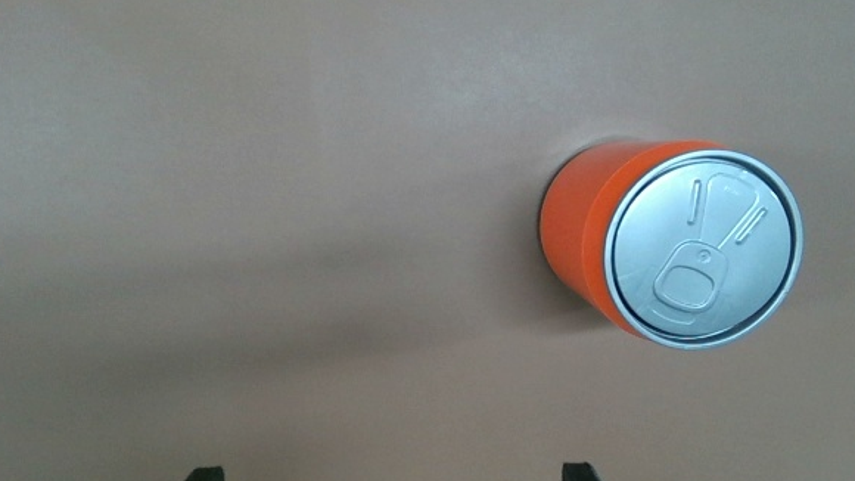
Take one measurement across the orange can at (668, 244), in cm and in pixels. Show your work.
Real size ≈ 24.2 cm
Opposite edges: (541, 244), (802, 244)
Size in the image = 802 − 541 = 261 px
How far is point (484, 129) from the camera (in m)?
0.633
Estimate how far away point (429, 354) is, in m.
0.687
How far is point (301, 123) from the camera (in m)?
0.627
